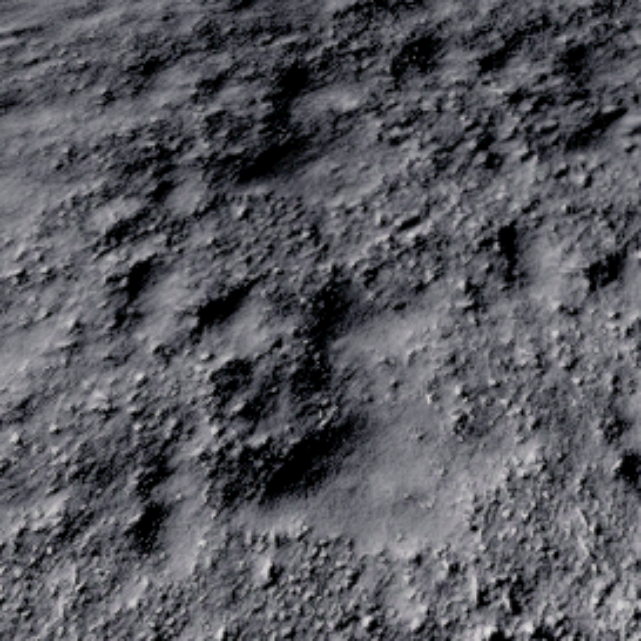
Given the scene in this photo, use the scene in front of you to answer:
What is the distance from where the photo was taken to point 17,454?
6.89 meters

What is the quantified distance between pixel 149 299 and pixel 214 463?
2067 millimetres

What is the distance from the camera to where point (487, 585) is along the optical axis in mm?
6180

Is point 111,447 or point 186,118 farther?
point 186,118

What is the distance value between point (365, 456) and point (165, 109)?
574 cm

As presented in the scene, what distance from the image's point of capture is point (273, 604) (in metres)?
6.09

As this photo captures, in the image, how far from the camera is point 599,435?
6973mm

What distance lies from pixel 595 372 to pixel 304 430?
283 centimetres

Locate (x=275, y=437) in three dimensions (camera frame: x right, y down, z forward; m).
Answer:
(-0.42, 1.01, 6.98)

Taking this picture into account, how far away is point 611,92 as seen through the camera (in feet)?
33.3

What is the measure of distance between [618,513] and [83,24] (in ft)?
32.9

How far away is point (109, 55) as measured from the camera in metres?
10.8

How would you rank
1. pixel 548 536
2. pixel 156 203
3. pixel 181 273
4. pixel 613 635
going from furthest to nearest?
1. pixel 156 203
2. pixel 181 273
3. pixel 548 536
4. pixel 613 635

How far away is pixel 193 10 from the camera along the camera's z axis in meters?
11.6

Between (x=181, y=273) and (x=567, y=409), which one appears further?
(x=181, y=273)

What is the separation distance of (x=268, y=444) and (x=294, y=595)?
130 cm

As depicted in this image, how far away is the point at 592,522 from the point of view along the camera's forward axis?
21.3 ft

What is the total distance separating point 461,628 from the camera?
19.7ft

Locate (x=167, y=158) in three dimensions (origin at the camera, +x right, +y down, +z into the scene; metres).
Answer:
(-1.96, -2.10, 9.35)

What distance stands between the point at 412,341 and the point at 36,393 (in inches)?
145

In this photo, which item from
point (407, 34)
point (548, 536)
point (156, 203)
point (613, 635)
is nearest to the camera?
point (613, 635)

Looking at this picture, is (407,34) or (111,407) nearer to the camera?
(111,407)

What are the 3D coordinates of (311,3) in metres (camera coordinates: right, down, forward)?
(-0.16, -5.23, 11.75)
